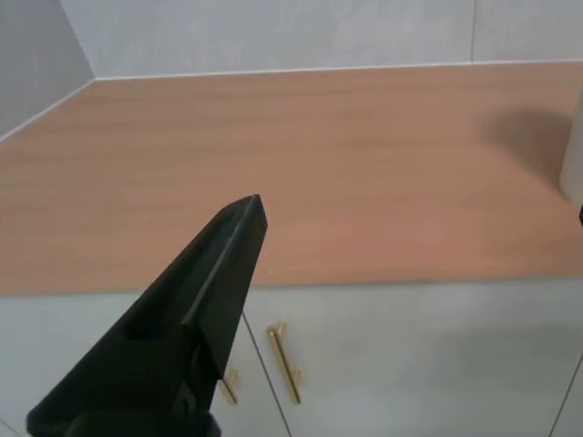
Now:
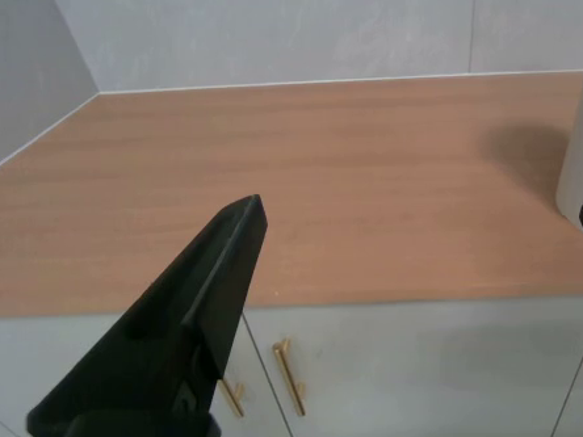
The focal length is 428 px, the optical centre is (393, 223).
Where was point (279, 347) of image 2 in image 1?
[273, 330]
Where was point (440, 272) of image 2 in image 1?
[441, 251]
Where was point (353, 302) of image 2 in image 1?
[351, 281]
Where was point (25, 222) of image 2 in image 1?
[15, 202]
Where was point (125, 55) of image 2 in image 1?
[122, 40]
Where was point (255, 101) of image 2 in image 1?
[253, 88]
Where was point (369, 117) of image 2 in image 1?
[369, 103]
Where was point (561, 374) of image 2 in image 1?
[564, 362]
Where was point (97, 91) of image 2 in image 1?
[93, 77]
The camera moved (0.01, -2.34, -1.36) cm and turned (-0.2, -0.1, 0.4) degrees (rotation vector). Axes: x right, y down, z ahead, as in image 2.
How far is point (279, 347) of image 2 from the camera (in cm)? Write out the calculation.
Same point in image 1: (273, 330)
Lens distortion: small
With the camera's turn undone = (273, 330) rotated by (0.2, 0.1, -0.4) degrees = (275, 329)
Parallax in y = 329 − 347 = -18 px
Pixels from centre = 329 − 223 = 106 px
Depth = (focal length × move down − pixels from centre × move ahead) / parallax = (428 × (-2.34) − 106 × (-1.36)) / (-18) = (-1001.52 − (-144.16)) / (-18) = -857.36 / (-18) = 47.6 cm
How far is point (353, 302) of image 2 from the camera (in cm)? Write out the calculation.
Same point in image 1: (351, 281)
Lens distortion: small
With the camera's turn undone = (351, 281) rotated by (0.2, 0.1, -0.4) degrees = (352, 280)
Parallax in y = 280 − 302 = -22 px
Pixels from centre = 280 − 223 = 57 px
Depth = (focal length × move down − pixels from centre × move ahead) / parallax = (428 × (-2.34) − 57 × (-1.36)) / (-22) = (-1001.52 − (-77.52)) / (-22) = -924 / (-22) = 42.0 cm
